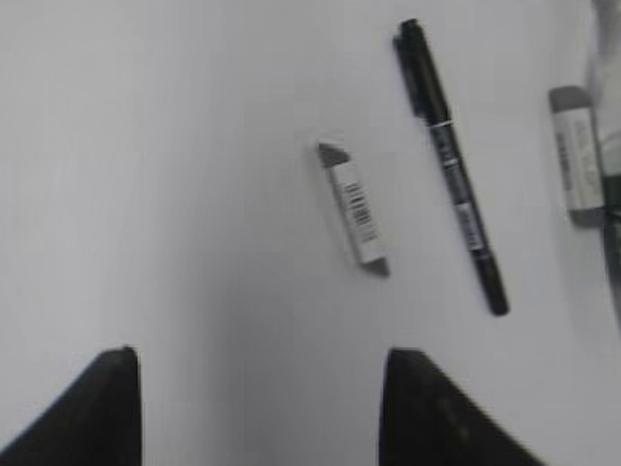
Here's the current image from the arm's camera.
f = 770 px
Q1. Let me know whether point column 161, row 46 is farther from the camera than 810 millimetres.
A. No
B. Yes
A1. A. No

Q2. Compute the norm of the vector from point column 161, row 46 to point column 531, row 368.
A. 34 millimetres
B. 222 millimetres
C. 63 millimetres
D. 119 millimetres
A2. B. 222 millimetres

Q3. Estimate the camera's range to the eraser @ column 352, row 207.
A. 335 millimetres
B. 170 millimetres
C. 661 millimetres
A3. A. 335 millimetres

Q4. Could you estimate how far point column 506, row 185 is from the camera?
A. 362 millimetres
B. 577 millimetres
C. 227 millimetres
D. 142 millimetres
A4. A. 362 millimetres

Q5. What's the distance to point column 169, row 416 from the camera position?
A. 225 millimetres
B. 508 millimetres
C. 338 millimetres
D. 150 millimetres
A5. C. 338 millimetres

Q6. How far off is point column 38, row 305 from whoever took this picture?
A. 327 millimetres
B. 583 millimetres
A6. A. 327 millimetres

